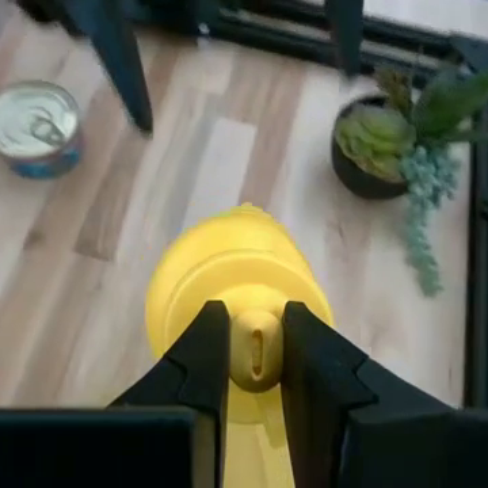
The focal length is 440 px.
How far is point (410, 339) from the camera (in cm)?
38.5
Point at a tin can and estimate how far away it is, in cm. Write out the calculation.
Location: (33, 114)
Edges: (33, 82), (33, 178)
Apparent span = 178 − 82 = 96 px
Actual span ≈ 9.0 cm
Distance from the camera = focal length × actual span / apparent span = 440 × 9.0 / 96 = 41.2 cm
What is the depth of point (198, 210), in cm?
42.1
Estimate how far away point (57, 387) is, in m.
0.353
